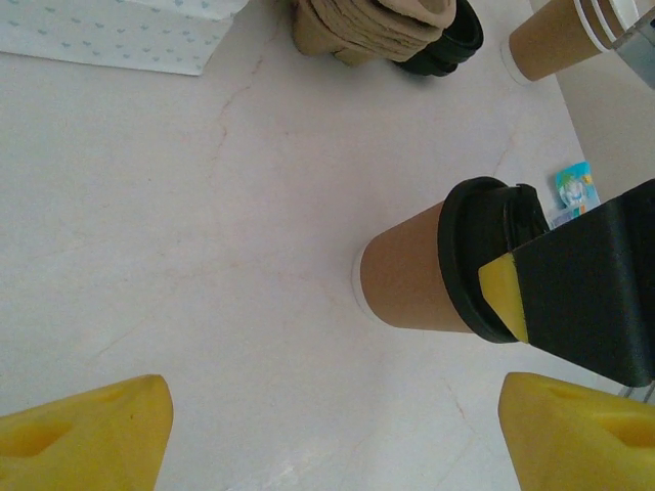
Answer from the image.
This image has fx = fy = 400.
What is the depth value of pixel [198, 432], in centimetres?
Looks like 19.2 centimetres.
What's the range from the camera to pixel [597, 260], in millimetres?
125 millimetres from the camera.
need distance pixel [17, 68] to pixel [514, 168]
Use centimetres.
Around 43.3 centimetres, point to point.
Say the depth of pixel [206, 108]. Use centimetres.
Somewhere near 23.3 centimetres.
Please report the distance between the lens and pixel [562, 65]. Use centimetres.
Maybe 46.2 centimetres.
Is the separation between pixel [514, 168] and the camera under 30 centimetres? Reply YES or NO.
NO
